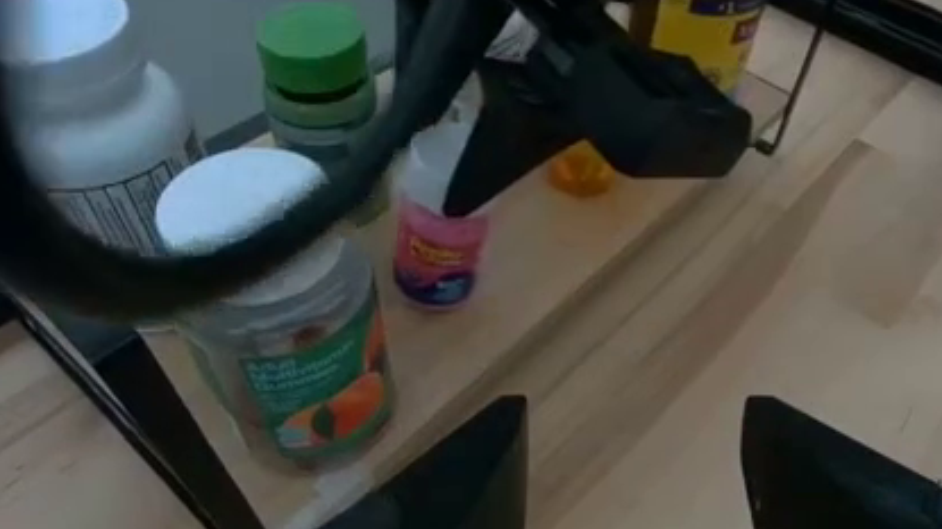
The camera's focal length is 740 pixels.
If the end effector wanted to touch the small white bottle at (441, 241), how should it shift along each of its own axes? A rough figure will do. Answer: Left 7 centimetres, down 2 centimetres, forward 20 centimetres
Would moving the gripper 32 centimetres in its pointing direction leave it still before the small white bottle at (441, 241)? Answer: Nope
